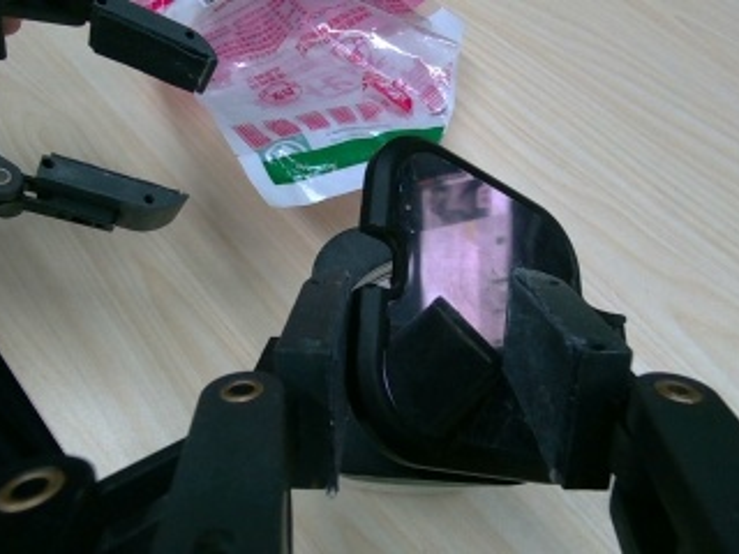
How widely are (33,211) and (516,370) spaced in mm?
142

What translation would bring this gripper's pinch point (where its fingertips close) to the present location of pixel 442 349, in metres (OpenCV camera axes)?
(0.004, 0.010, 0.002)

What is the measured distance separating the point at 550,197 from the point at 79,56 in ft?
0.919

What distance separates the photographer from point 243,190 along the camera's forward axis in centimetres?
26.1

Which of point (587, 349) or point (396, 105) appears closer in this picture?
point (587, 349)

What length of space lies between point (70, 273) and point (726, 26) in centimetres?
42.2

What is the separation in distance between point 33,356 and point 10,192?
11.6cm

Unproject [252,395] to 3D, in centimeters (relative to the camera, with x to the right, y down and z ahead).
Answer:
(-1.6, 1.6, 6.9)

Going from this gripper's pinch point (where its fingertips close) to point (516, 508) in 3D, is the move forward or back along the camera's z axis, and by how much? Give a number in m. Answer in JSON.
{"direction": "forward", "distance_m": 0.089}

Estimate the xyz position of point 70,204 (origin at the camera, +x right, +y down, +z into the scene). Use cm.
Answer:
(-8.8, -2.1, 15.0)

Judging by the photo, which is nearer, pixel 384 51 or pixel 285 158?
pixel 285 158

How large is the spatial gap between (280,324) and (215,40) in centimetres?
15.7

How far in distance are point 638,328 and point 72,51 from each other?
1.130ft

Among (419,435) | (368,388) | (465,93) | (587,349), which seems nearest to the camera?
(587,349)

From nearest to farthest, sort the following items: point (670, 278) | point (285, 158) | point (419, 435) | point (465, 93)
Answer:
point (419, 435), point (285, 158), point (670, 278), point (465, 93)

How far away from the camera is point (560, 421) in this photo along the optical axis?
0.077 meters

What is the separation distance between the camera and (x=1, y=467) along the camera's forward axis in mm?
275

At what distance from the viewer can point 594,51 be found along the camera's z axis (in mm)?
310

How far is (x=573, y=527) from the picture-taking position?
0.198 metres

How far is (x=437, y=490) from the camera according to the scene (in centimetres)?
20.3

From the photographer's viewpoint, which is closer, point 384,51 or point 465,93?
point 384,51

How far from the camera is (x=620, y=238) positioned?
0.254 meters

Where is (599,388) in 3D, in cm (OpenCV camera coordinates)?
(3.4, 1.7, 7.3)

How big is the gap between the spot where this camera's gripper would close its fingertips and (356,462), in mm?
47

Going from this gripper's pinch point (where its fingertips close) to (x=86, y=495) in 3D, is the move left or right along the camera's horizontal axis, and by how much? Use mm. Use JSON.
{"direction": "left", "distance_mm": 44}

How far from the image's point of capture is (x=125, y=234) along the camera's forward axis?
24.9cm

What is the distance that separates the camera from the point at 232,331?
9.06 inches
